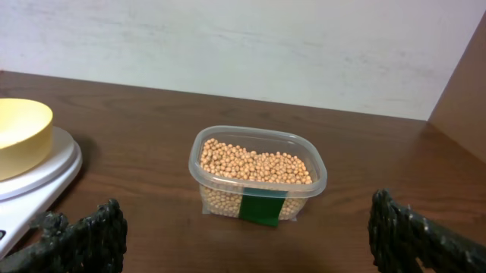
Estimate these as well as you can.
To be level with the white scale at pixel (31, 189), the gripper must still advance 140 mm.
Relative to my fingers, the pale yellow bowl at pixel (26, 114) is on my left.
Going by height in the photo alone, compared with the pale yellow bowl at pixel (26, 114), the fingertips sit lower.
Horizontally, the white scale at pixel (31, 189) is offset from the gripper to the left.
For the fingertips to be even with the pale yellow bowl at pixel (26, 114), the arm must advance 210 mm.
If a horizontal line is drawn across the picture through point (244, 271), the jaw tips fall above it.
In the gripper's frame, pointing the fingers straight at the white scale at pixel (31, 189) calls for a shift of 225 mm left and 91 mm down.
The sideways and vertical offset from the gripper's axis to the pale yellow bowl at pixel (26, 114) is 265 mm left and 31 mm down.
